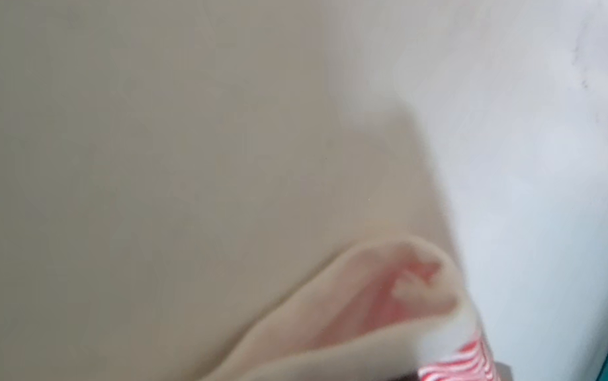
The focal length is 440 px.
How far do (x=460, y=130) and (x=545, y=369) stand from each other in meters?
0.213

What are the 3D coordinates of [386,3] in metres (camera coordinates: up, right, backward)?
(0.028, 0.013, -0.066)

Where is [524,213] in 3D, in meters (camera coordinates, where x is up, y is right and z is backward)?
(-0.007, 0.073, -0.138)

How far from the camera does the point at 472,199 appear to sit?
0.111 meters

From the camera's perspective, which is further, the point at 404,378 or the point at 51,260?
the point at 404,378

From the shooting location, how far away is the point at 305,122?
66mm

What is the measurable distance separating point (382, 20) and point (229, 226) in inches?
1.46

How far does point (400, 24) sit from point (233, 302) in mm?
49

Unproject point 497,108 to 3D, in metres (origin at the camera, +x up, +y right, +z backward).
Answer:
(0.019, 0.048, -0.101)

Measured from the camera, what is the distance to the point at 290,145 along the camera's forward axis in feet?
0.219

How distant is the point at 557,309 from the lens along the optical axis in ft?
0.707

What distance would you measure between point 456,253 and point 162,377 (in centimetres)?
7.6

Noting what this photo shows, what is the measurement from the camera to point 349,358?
0.082m

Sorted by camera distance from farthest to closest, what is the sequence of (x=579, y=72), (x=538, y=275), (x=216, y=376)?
(x=538, y=275), (x=579, y=72), (x=216, y=376)

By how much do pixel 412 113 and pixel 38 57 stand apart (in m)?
0.058

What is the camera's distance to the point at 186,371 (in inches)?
2.86

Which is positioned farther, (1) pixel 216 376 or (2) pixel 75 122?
(1) pixel 216 376

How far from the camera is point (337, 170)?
75 millimetres

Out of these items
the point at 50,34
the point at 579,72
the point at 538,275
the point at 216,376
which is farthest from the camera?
the point at 538,275

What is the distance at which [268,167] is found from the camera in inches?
2.60

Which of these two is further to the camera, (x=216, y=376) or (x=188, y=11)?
(x=216, y=376)

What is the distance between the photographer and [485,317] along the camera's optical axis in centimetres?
15.1
